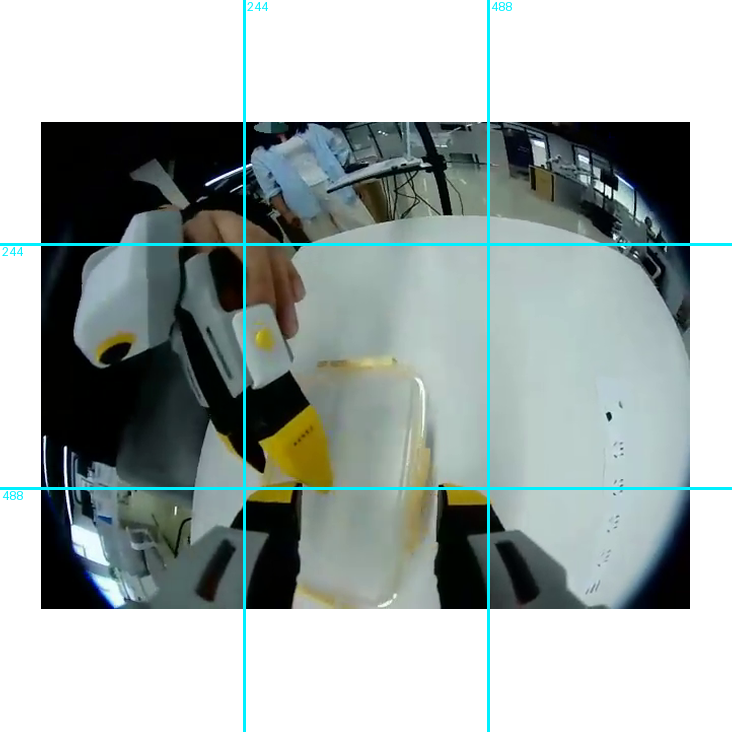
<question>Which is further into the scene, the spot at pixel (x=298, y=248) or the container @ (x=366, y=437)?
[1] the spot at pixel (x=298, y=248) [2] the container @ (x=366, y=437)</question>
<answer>1</answer>
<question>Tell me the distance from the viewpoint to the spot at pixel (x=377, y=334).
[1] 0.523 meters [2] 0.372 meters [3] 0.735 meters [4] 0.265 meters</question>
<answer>4</answer>
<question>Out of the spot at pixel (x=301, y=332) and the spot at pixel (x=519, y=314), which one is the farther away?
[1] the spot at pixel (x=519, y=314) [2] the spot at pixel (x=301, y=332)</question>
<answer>2</answer>
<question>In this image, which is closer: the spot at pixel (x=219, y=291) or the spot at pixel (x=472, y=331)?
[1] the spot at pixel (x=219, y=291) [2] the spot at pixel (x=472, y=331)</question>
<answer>1</answer>
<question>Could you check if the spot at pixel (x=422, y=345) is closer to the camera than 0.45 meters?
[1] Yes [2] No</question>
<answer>1</answer>
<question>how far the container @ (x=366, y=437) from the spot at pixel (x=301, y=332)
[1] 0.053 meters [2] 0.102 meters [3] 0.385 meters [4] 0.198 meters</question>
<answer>4</answer>
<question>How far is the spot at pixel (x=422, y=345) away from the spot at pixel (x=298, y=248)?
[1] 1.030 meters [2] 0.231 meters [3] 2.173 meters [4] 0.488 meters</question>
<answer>3</answer>
